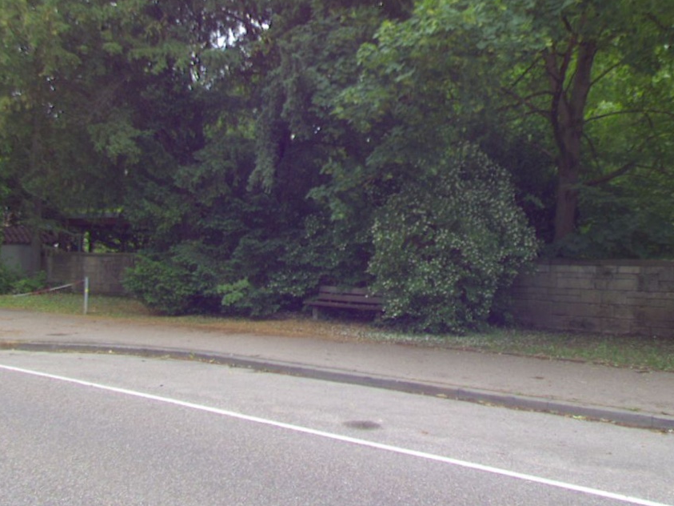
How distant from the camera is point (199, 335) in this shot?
42.9ft

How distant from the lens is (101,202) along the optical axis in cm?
1849

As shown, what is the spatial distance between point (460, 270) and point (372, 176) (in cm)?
211

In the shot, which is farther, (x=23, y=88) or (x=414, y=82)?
(x=23, y=88)

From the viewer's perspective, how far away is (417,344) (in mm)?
12382

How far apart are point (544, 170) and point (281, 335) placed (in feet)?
20.7

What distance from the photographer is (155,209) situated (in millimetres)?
16194

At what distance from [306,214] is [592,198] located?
604cm

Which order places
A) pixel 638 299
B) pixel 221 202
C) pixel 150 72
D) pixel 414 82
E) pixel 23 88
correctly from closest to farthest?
pixel 414 82 → pixel 638 299 → pixel 23 88 → pixel 150 72 → pixel 221 202

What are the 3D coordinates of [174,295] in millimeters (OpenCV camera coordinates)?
(-3304, 825, 16090)

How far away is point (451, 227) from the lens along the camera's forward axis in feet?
43.5

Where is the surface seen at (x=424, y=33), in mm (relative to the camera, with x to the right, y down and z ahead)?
(1044, -2553, 9472)

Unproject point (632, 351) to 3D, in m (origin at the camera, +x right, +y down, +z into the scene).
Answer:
(4.07, 1.31, 11.37)

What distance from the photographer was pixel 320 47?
1378 cm

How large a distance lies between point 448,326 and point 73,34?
29.8 ft

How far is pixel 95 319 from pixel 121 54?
209 inches

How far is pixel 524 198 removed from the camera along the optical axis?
16467 millimetres

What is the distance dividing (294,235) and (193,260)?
210 cm

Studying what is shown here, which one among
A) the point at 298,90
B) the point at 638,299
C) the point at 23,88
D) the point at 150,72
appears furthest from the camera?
the point at 150,72

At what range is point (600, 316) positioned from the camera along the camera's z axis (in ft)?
46.9

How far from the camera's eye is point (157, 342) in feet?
39.4

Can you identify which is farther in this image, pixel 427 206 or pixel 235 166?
pixel 235 166

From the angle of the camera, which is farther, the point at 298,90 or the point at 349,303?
the point at 349,303
